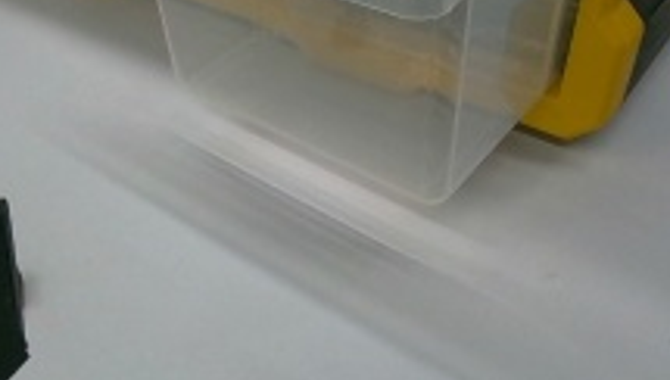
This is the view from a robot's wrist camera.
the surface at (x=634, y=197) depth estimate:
233 millimeters
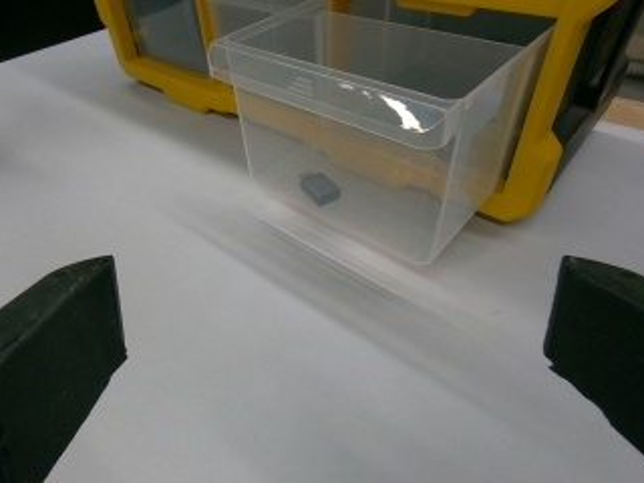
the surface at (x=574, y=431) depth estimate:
165 millimeters
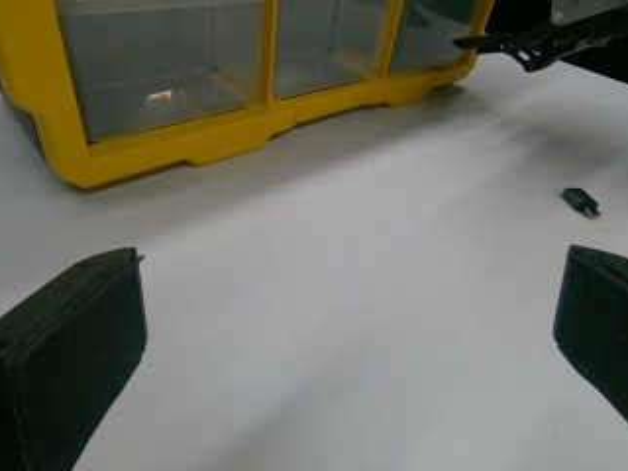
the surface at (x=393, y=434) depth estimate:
154 millimeters
